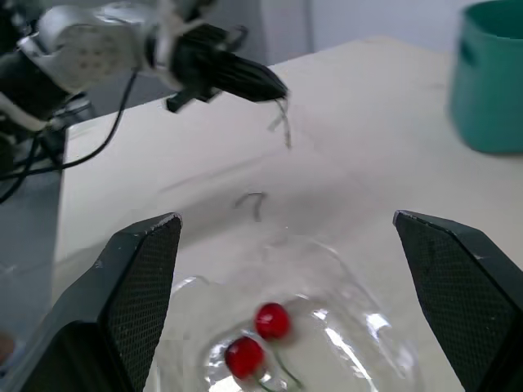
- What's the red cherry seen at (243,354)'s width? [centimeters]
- 2.9 cm
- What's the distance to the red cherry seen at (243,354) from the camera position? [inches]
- 9.9 in
